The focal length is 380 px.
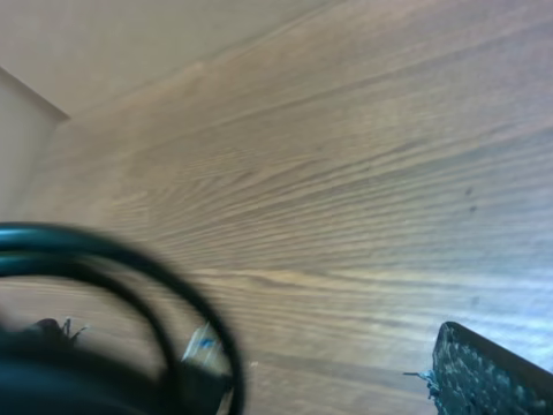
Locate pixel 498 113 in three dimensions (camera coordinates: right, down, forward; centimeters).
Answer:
(17.9, -7.6, 31.0)

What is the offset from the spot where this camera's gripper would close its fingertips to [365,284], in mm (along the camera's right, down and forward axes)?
(77, 27, 209)

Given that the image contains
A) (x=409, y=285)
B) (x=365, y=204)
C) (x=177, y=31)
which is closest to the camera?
(x=409, y=285)

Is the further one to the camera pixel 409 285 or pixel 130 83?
pixel 130 83

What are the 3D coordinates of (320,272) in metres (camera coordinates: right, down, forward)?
(0.038, 0.057, 0.329)

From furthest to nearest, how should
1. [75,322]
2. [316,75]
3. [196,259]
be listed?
[75,322], [316,75], [196,259]

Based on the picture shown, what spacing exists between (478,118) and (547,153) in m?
0.06

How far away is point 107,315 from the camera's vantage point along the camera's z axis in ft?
1.50

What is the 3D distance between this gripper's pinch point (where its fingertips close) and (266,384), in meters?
0.24

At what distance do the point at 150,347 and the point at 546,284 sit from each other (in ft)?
1.17

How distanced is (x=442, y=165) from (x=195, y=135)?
1.124 ft

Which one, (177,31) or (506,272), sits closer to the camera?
(506,272)

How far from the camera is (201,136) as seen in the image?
0.52 metres

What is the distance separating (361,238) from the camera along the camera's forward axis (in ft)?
1.06

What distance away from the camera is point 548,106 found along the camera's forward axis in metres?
0.29

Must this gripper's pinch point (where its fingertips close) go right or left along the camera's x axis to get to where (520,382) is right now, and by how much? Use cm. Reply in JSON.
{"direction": "right", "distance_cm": 5.0}

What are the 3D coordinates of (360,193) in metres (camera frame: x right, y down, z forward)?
(0.075, -0.013, 0.345)

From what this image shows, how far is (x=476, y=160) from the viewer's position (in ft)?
0.99

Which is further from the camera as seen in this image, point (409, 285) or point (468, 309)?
point (409, 285)

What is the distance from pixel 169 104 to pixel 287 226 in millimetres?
366

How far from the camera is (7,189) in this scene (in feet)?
2.59

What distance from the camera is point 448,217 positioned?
29.4cm

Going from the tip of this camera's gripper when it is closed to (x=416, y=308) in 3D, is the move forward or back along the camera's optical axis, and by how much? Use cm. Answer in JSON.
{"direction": "forward", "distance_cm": 18.1}

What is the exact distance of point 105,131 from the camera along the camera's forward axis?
0.71 meters

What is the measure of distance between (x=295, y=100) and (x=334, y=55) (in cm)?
7.0

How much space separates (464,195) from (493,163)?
0.107 ft

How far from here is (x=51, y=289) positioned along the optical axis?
558mm
